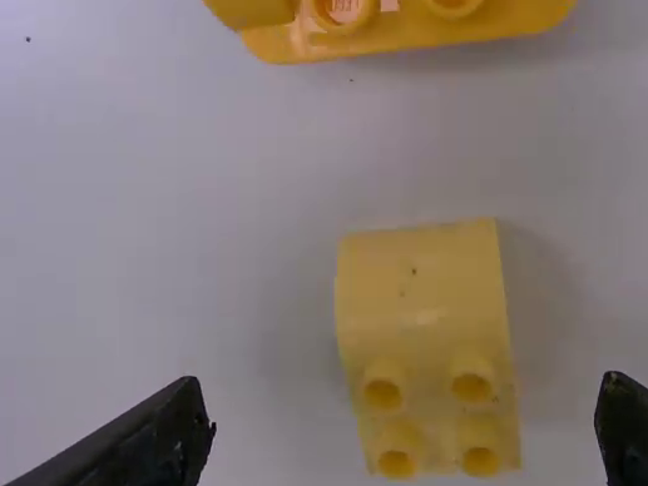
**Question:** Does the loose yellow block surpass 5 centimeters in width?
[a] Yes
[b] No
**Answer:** [b] No

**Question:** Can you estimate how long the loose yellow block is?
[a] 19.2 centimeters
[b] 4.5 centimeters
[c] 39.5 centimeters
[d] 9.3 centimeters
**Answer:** [b] 4.5 centimeters

